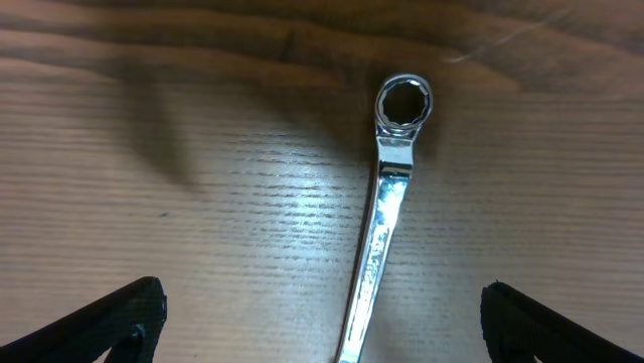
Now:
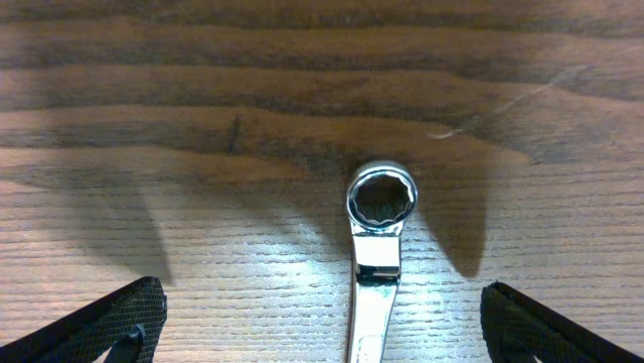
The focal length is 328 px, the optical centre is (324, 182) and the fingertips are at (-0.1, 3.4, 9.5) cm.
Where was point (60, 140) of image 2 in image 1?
[144, 38]
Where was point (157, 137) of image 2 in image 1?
[224, 42]
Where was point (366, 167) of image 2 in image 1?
[394, 75]
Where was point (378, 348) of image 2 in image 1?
[388, 240]
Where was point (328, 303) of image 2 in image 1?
[347, 205]
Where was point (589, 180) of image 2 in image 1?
[565, 110]
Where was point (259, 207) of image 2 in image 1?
[300, 112]
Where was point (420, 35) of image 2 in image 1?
out of view
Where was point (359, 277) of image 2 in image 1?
[380, 172]
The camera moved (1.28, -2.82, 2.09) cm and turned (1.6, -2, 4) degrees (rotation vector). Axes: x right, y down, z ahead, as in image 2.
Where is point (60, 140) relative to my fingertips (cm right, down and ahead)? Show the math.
Same point in image 1: (144, 38)
Lens distortion: small
Corrected for the turn = (144, 38) rotated by (-1.6, 2, -4) degrees = (152, 63)
Parallax in x = 152 - 60 = 92 px
Pixels from centre = 152 - 324 = -172 px
Depth = (focal length * move right - pixels from centre * move ahead) / parallax = (328 * 1.28 - (-172) * 2.09) / 92 = (419.84 - (-359.48)) / 92 = 779.32 / 92 = 8.5 cm
Right of the camera = (x - centre x) * depth / focal length = (60 - 324) * 8.5 / 328 = -6.8 cm
Down from the camera = (y - centre y) * depth / focal length = (140 - 182) * 8.5 / 328 = -1.1 cm
Offset = (right, down, depth) - fingertips = (-6.8, -1.1, 8.5) - (-0.1, 3.4, 9.5) = (-6.7, -4.5, -1.0) cm
Would the fingertips close on that exact spot? no
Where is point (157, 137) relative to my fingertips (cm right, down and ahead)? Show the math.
Same point in image 1: (224, 42)
Lens distortion: small
Corrected for the turn = (224, 42) rotated by (-1.6, 2, -4) degrees = (228, 61)
Parallax in y = 61 - 137 = -76 px
Pixels from centre = 61 - 182 = -121 px
Depth = (focal length * move down - pixels from centre * move ahead) / parallax = (328 * (-2.82) - (-121) * 2.09) / (-76) = (-924.96 - (-252.89)) / (-76) = -672.07 / (-76) = 8.8 cm
Right of the camera = (x - centre x) * depth / focal length = (157 - 324) * 8.8 / 328 = -4.5 cm
Down from the camera = (y - centre y) * depth / focal length = (137 - 182) * 8.8 / 328 = -1.2 cm
Offset = (right, down, depth) - fingertips = (-4.5, -1.2, 8.8) - (-0.1, 3.4, 9.5) = (-4.4, -4.6, -0.7) cm
Would the fingertips close on that exact spot? no
